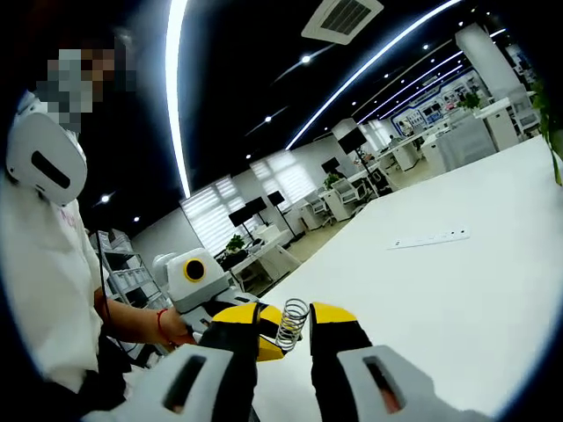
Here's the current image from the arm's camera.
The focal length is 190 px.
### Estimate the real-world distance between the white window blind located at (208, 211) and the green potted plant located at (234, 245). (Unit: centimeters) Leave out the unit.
194.5

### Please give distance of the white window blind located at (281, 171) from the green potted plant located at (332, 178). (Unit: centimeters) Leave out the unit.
191.4

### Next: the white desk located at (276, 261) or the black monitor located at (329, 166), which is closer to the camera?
white desk

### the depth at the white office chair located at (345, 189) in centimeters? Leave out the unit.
368.5

